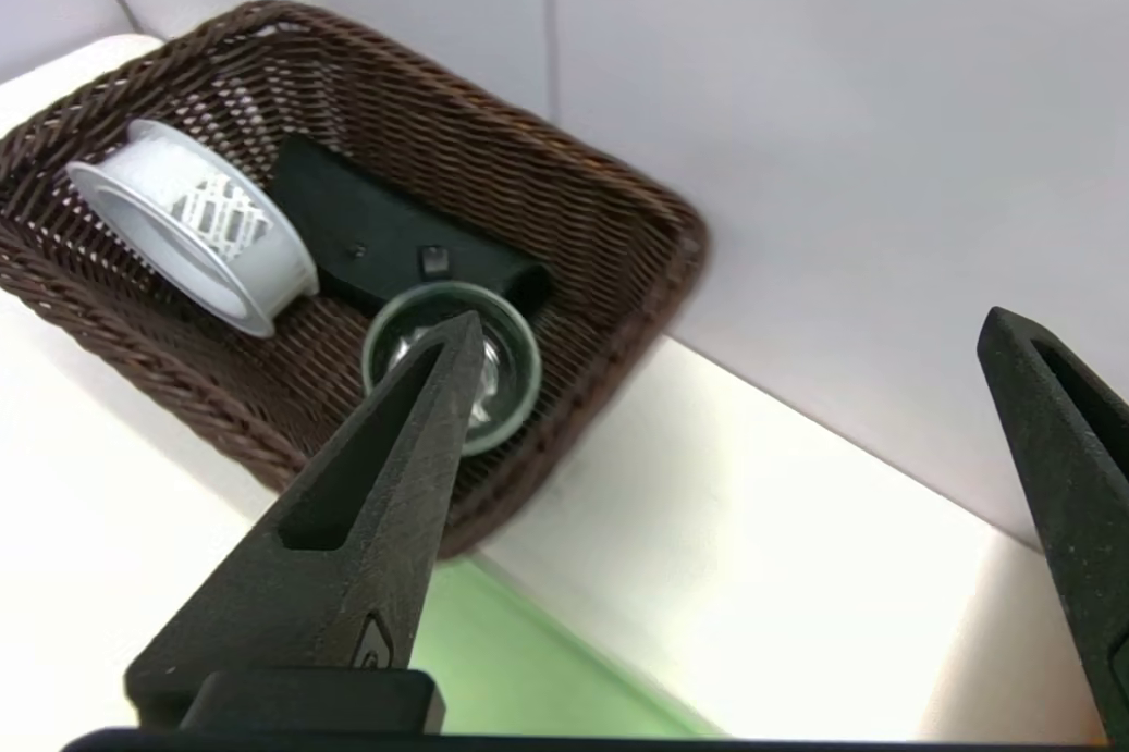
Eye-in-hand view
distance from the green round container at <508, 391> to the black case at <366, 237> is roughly 11.3 cm
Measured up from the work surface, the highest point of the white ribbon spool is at 11.5 cm.
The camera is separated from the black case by 36.5 cm.
